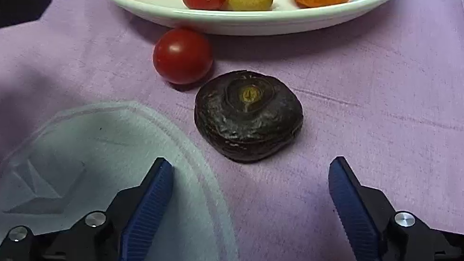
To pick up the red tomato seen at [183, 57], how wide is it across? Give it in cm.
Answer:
3.0 cm.
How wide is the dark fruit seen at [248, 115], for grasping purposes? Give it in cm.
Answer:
4.2 cm.
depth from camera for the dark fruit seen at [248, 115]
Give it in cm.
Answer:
11.8 cm.
